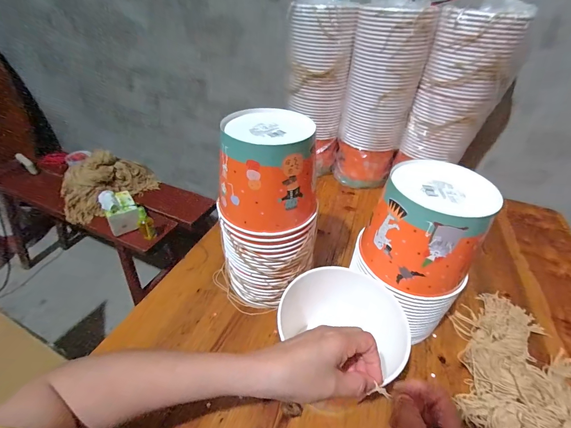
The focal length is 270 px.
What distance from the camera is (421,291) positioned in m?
0.362

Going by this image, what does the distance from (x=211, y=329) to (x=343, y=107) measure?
0.622 m

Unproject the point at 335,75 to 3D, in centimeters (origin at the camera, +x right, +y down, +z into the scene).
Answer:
(12.6, -34.8, 67.5)

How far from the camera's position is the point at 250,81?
97.7 centimetres

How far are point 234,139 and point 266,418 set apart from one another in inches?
15.07

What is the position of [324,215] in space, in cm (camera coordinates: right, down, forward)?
(10.5, 0.4, 71.8)

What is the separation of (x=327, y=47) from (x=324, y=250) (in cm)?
47.6

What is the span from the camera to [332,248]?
24.85 inches

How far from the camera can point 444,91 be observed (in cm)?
59.1

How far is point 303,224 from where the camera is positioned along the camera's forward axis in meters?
0.417

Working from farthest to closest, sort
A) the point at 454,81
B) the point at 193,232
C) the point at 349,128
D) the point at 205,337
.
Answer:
the point at 193,232 > the point at 349,128 > the point at 454,81 > the point at 205,337

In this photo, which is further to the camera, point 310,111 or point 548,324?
point 310,111

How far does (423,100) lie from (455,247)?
0.453 metres

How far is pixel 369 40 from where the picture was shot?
0.601m

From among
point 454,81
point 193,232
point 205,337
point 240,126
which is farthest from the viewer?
point 193,232

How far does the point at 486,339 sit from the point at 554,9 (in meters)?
0.692

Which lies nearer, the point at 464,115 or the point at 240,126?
the point at 240,126

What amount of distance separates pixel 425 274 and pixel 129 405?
35.4 cm

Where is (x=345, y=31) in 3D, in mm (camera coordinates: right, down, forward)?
(139, -423, 625)

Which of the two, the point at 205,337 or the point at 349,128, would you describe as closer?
the point at 205,337

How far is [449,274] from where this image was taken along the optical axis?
0.347 m

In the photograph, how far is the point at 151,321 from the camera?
469 mm

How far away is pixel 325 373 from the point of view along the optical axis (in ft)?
0.812
